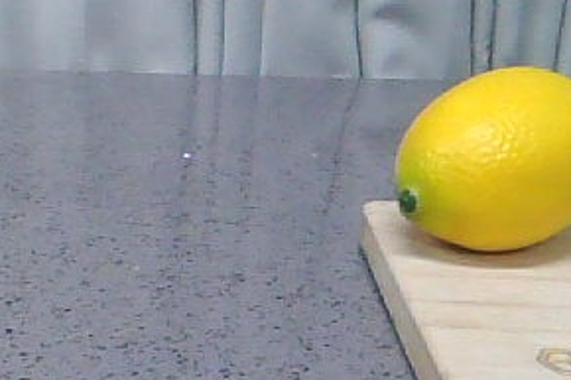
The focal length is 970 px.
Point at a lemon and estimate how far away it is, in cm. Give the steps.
Position in the image: (507, 158)
Edge pixels: (506, 67), (506, 251)
Span in pixels = 251 - 67 = 184 px
True span ≈ 6.9 cm
Distance = focal length × true span / span in pixels = 970 × 6.9 / 184 = 36.4 cm
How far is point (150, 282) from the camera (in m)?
0.392
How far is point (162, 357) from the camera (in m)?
0.334
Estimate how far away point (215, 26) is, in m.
0.729
